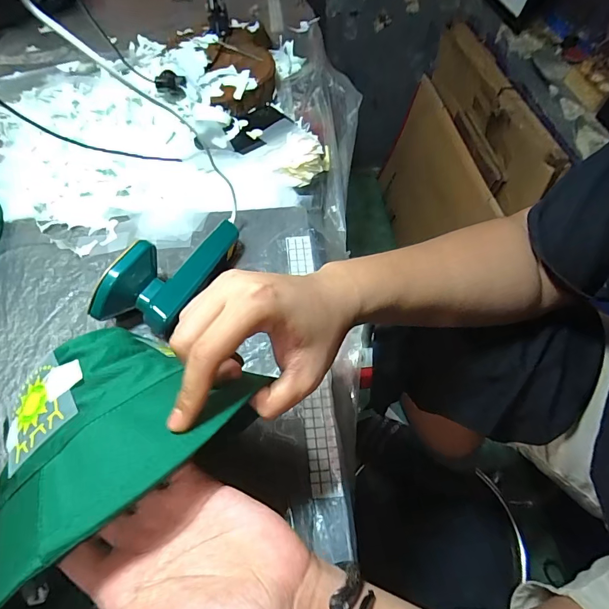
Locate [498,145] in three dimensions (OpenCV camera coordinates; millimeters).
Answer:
(575, -472, 1198)

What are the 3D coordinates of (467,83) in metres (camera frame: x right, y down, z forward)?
(0.540, -0.733, 1.340)

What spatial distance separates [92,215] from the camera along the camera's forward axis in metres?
0.54

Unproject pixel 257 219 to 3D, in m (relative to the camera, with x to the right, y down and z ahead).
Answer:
(-0.066, -0.119, 0.548)

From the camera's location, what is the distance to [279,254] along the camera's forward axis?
20.02 inches

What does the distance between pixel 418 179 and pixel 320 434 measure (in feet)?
4.86

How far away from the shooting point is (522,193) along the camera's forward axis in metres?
1.10

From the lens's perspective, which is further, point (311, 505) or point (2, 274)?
point (2, 274)

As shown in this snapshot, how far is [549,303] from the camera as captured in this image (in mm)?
361

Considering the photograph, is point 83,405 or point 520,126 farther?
point 520,126

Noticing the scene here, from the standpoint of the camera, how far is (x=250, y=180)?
59.3 centimetres

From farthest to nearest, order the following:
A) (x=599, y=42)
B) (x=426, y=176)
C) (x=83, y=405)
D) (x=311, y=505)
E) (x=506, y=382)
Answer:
(x=426, y=176), (x=599, y=42), (x=506, y=382), (x=311, y=505), (x=83, y=405)

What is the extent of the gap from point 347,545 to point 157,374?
0.694 feet

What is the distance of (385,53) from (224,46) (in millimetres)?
1046

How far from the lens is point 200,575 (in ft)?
0.66

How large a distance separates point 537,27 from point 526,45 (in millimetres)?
51

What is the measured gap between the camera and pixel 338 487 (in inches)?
13.61

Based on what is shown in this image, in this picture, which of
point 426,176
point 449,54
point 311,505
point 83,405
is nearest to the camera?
point 83,405

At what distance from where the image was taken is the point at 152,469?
0.662 ft

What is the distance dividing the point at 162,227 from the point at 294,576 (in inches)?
17.82

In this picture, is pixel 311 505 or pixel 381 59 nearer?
pixel 311 505

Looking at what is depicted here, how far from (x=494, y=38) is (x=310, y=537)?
5.099 feet

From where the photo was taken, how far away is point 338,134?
68.0 centimetres
